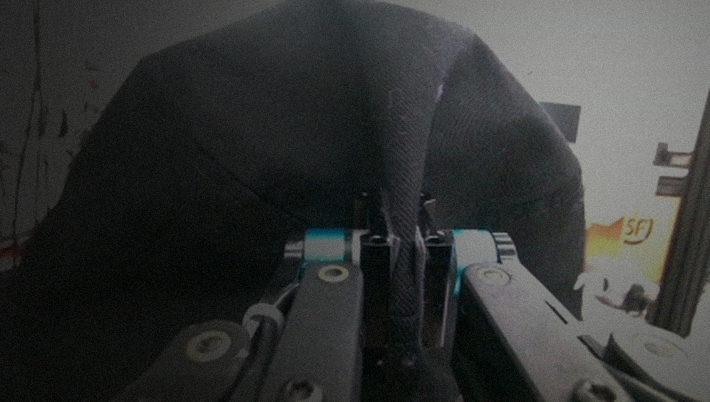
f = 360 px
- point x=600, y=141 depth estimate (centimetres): 339
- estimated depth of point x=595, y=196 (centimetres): 327
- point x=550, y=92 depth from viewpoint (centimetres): 353
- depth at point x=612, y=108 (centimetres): 336
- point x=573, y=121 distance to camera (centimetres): 348
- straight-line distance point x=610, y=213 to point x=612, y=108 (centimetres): 101
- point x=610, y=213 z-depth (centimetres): 316
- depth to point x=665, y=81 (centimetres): 319
